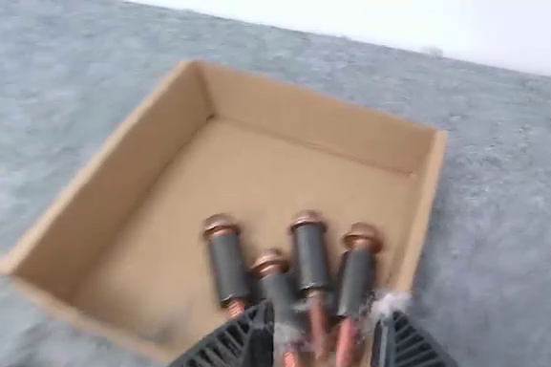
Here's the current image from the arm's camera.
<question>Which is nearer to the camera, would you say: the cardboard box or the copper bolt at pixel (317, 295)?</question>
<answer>copper bolt</answer>
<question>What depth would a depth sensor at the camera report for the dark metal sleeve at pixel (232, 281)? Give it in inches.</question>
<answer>7.8</answer>
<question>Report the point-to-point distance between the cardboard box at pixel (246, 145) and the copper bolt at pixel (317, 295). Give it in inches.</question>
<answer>4.3</answer>
